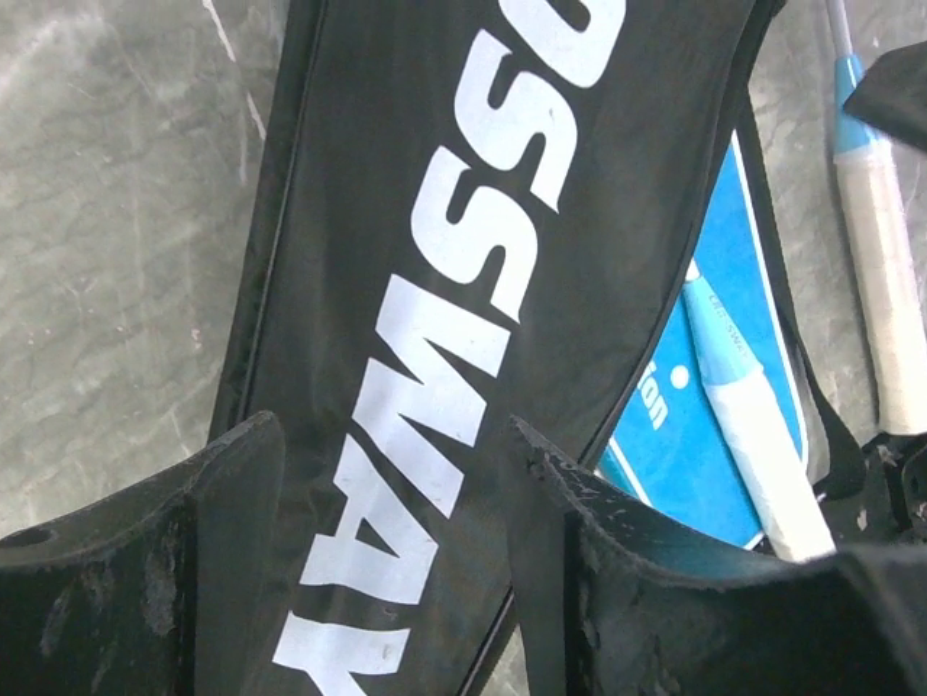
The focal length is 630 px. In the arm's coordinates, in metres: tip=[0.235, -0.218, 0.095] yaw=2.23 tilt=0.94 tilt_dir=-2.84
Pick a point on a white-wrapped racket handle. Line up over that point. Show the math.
White-wrapped racket handle: pixel (908, 402)
Spot straight below the gripper: (314, 399)
Offset right in the image ≈ 0.332 m
Offset up in the image ≈ -0.013 m
Image right, in the arm's axes = (cos(yaw), sin(yaw)) = (cos(2.23), sin(2.23)) = (-0.612, 0.790)
Image up, in the arm's axes = (-sin(yaw), cos(yaw)) = (-0.790, -0.612)
Move = offset right * image right + offset up * image up = 0.332 * (-0.612, 0.790) + (-0.013) * (-0.790, -0.612) = (-0.193, 0.270) m
New position = tip + move = (0.235, -0.218) + (-0.193, 0.270) = (0.042, 0.052) m
Length of the move = sqrt((-0.193)^2 + 0.270^2) = 0.332 m
Lined up before the move (within 0.02 m)? 0.332 >= 0.02, so no
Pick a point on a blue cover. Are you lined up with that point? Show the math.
Blue cover: pixel (669, 463)
Spot straight below the gripper: (314, 399)
Offset right in the image ≈ 0.163 m
Offset up in the image ≈ -0.035 m
Image right, in the arm's axes = (cos(yaw), sin(yaw)) = (cos(2.23), sin(2.23)) = (-0.612, 0.790)
Image up, in the arm's axes = (-sin(yaw), cos(yaw)) = (-0.790, -0.612)
Move = offset right * image right + offset up * image up = 0.163 * (-0.612, 0.790) + (-0.035) * (-0.790, -0.612) = (-0.072, 0.150) m
New position = tip + move = (0.235, -0.218) + (-0.072, 0.150) = (0.163, -0.068) m
Length of the move = sqrt((-0.072)^2 + 0.150^2) = 0.166 m
Lined up (within 0.02 m)? 0.166 >= 0.02, so no
